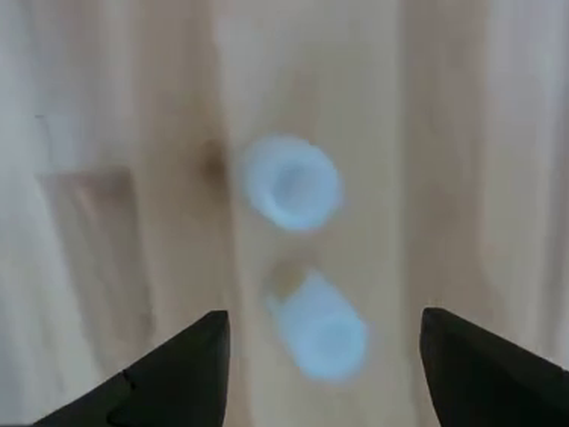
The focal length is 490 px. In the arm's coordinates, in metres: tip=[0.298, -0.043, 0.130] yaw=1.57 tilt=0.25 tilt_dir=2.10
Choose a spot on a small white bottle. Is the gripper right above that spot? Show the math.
Small white bottle: at (321, 324)
Going straight down, the gripper lands at: (240, 226)
Offset right in the image ~ 0.025 m
Offset up in the image ~ -0.032 m
Image right, in the arm's axes = (cos(yaw), sin(yaw)) = (cos(1.57), sin(1.57)) = (0.001, 1.000)
Image up, in the arm's axes = (-sin(yaw), cos(yaw)) = (-1.000, 0.001)
Move = offset right * image right + offset up * image up = 0.025 * (0.001, 1.000) + (-0.032) * (-1.000, 0.001) = (0.032, 0.025) m
Target = tip + move = (0.298, -0.043) + (0.032, 0.025) = (0.330, -0.018) m
Distance to move = sqrt(0.032**2 + 0.025**2) = 0.041 m
Lined up (within 0.02 m)? 0.041 >= 0.02, so no
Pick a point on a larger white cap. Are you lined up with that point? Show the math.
Larger white cap: at (291, 176)
Going straight down, the gripper lands at: (240, 226)
Offset right in the image ~ 0.011 m
Offset up in the image ~ 0.029 m
Image right, in the arm's axes = (cos(yaw), sin(yaw)) = (cos(1.57), sin(1.57)) = (0.001, 1.000)
Image up, in the arm's axes = (-sin(yaw), cos(yaw)) = (-1.000, 0.001)
Move = offset right * image right + offset up * image up = 0.011 * (0.001, 1.000) + 0.029 * (-1.000, 0.001) = (-0.029, 0.011) m
Target = tip + move = (0.298, -0.043) + (-0.029, 0.011) = (0.269, -0.032) m
Distance to move = sqrt((-0.029)**2 + 0.011**2) = 0.031 m
Lined up (within 0.02 m)? 0.031 >= 0.02, so no
